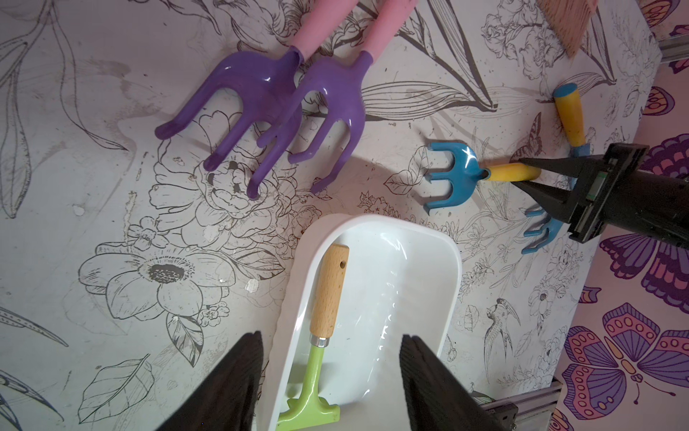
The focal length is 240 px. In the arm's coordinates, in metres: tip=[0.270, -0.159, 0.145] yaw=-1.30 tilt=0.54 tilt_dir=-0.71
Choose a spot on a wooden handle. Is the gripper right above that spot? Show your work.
Wooden handle: pixel (333, 265)
Where the gripper would land: (265, 246)
Gap right in the image ≈ 0.054 m
Gap up in the image ≈ -0.018 m
Image right, in the arm's axes = (cos(yaw), sin(yaw)) = (cos(-1.30), sin(-1.30)) = (0.267, -0.964)
Image up, in the arm's axes = (-sin(yaw), cos(yaw)) = (0.964, 0.267)
Move = gap right × image right + gap up × image up = 0.054 × (0.267, -0.964) + (-0.018) × (0.964, 0.267) = (-0.003, -0.057) m
Target = tip + move = (0.270, -0.159) + (-0.003, -0.057) = (0.267, -0.216) m
Distance to move = √((-0.003)² + (-0.057)²) = 0.057 m
Lined up (within 0.02 m)? 0.057 ≥ 0.02, so no
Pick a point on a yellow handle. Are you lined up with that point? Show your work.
Yellow handle: pixel (510, 171)
Where the gripper would land: (265, 246)
Gap right in the image ≈ 0.298 m
Gap up in the image ≈ 0.059 m
Image right, in the arm's axes = (cos(yaw), sin(yaw)) = (cos(-1.30), sin(-1.30)) = (0.267, -0.964)
Image up, in the arm's axes = (-sin(yaw), cos(yaw)) = (0.964, 0.267)
Move = gap right × image right + gap up × image up = 0.298 × (0.267, -0.964) + 0.059 × (0.964, 0.267) = (0.136, -0.272) m
Target = tip + move = (0.270, -0.159) + (0.136, -0.272) = (0.406, -0.431) m
Distance to move = √(0.136² + (-0.272)²) = 0.304 m
Lined up (within 0.02 m)? 0.304 ≥ 0.02, so no
